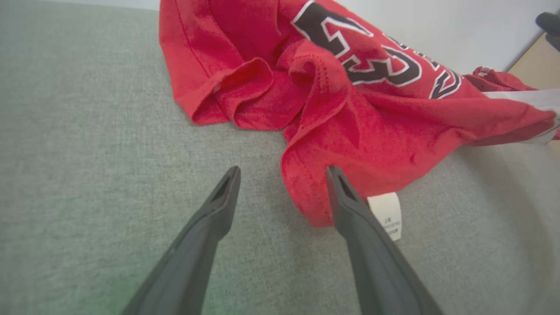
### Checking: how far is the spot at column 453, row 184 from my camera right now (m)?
Roughly 0.198 m from the viewpoint.

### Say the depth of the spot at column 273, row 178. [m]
It's roughly 0.141 m from the lens.

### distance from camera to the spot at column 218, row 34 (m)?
0.158 m.

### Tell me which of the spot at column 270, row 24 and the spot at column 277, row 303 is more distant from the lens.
The spot at column 270, row 24.

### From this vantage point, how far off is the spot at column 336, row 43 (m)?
About 0.159 m from the camera.

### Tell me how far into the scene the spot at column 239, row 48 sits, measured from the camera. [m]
I'd say 0.171 m.

